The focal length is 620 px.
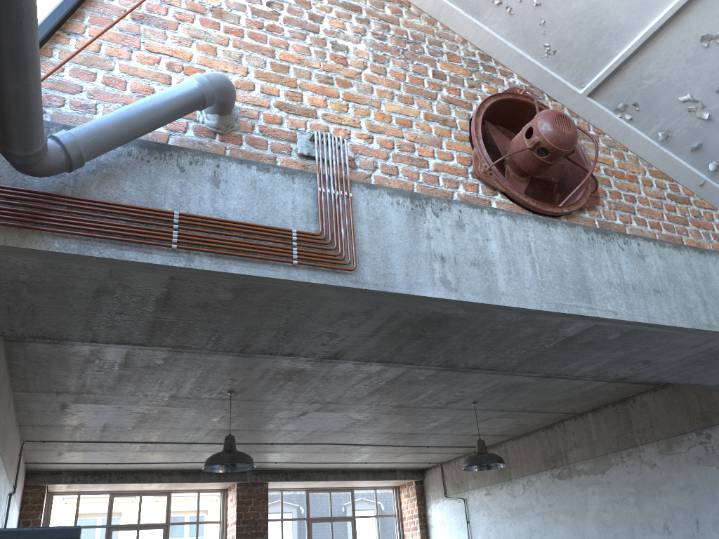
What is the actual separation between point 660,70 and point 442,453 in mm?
7696

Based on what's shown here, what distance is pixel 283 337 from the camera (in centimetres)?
372

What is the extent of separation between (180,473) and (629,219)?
8.36m

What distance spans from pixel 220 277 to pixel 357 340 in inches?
46.7

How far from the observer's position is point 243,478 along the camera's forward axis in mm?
10570

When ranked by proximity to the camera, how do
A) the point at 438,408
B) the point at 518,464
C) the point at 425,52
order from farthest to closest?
the point at 518,464 → the point at 438,408 → the point at 425,52

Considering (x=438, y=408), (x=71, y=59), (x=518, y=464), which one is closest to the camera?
(x=71, y=59)

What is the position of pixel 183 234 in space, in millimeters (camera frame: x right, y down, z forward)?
(-809, -160, 2863)

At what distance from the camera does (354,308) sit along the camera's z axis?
3393mm

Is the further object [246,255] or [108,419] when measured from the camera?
[108,419]

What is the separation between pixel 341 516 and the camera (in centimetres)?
1182

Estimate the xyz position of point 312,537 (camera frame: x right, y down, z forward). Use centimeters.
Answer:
(-86, 494, 1146)

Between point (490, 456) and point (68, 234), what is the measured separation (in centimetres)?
559

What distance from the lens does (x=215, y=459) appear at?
19.1 feet

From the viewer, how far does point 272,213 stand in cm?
315

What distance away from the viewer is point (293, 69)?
380 centimetres

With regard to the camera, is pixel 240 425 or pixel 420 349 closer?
pixel 420 349

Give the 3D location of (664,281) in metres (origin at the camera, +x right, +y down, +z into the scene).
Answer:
(2.06, 0.08, 4.20)

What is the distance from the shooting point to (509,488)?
960 centimetres

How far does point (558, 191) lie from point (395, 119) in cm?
152

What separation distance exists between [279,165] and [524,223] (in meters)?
1.56

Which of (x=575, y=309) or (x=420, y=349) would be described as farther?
(x=420, y=349)

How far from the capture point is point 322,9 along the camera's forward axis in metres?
4.15
